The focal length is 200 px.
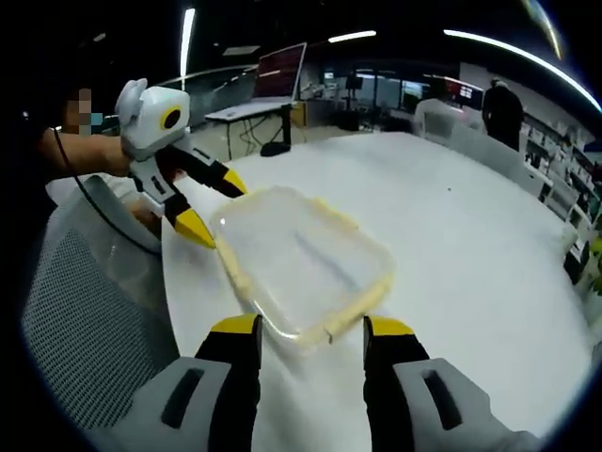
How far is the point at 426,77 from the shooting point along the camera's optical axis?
2612mm

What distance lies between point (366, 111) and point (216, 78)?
387.0cm

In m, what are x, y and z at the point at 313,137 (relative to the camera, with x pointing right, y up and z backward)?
(0.095, 1.808, -3.660)

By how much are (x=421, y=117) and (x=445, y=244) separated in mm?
2448

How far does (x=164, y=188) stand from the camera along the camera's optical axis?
0.16 m

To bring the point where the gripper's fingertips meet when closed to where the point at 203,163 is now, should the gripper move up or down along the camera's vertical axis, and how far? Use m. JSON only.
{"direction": "up", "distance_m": 0.133}

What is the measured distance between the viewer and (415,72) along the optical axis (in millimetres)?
2713

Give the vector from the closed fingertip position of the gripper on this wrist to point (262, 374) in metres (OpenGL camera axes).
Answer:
(-0.051, -0.071, -0.009)

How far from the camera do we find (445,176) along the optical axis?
46.7cm

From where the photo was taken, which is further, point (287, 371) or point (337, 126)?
point (337, 126)

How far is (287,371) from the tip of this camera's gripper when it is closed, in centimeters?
7.5

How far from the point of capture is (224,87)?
378.4 cm

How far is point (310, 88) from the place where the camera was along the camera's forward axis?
14.287ft

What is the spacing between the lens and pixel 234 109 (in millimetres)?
629

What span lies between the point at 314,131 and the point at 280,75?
3.94 meters

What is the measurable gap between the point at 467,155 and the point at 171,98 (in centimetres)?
117.7

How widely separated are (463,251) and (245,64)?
5915mm

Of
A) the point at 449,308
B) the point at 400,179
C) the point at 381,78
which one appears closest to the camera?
the point at 449,308

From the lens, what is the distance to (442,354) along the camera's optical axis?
134mm

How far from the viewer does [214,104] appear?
3.89m

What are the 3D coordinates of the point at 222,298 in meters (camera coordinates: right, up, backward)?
(-0.097, -0.077, -0.199)

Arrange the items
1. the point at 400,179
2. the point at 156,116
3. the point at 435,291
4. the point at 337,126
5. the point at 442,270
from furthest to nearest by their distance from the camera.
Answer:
the point at 337,126
the point at 400,179
the point at 442,270
the point at 435,291
the point at 156,116

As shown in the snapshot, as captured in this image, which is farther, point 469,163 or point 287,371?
point 469,163

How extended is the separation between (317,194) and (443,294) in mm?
271

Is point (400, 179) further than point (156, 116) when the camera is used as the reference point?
Yes

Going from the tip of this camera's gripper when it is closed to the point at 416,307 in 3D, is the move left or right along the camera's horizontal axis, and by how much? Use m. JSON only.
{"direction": "right", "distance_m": 0.105}

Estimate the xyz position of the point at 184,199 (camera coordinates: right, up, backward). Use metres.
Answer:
(-0.123, 0.030, -0.169)
